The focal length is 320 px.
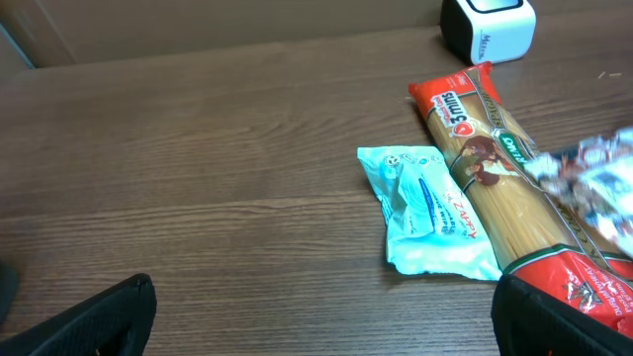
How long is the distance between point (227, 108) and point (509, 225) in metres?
0.356

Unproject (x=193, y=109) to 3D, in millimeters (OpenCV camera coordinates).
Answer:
(-173, -97, 445)

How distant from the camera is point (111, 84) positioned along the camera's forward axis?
0.528 metres

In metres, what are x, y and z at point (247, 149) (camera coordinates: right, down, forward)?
(-0.080, -0.034, 0.369)

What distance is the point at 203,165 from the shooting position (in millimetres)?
356

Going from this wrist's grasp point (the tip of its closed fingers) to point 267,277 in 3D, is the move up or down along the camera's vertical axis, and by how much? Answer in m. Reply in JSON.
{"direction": "down", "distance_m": 0.044}

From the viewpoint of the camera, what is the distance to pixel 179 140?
0.395 m

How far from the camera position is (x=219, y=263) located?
0.267 m

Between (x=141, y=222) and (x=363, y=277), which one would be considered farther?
(x=141, y=222)

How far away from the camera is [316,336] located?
0.718ft

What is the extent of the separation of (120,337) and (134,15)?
0.671 metres

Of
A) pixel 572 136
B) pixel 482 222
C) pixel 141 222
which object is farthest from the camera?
pixel 572 136

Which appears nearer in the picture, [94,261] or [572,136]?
[94,261]

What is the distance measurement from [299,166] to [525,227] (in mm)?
208

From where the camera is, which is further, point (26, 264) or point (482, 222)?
point (26, 264)

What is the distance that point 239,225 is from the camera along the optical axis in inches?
11.51

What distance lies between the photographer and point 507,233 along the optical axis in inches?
9.10

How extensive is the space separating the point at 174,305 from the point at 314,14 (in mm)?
519

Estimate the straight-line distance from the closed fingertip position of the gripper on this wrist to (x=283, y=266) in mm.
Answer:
169

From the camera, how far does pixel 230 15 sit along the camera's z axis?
1.895 ft

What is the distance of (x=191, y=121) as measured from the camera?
423 mm

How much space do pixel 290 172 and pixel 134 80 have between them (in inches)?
14.64

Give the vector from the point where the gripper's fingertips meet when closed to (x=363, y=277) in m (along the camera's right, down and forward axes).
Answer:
(0.036, 0.041, 0.150)

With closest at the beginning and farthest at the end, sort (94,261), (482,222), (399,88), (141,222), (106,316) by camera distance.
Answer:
(106,316) → (482,222) → (94,261) → (141,222) → (399,88)

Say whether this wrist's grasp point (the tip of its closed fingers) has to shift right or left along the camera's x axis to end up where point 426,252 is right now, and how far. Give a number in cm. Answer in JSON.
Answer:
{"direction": "right", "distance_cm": 8.0}

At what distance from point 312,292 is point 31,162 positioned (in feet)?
1.301

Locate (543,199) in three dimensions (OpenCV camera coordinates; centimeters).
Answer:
(16.8, 1.5, 23.7)
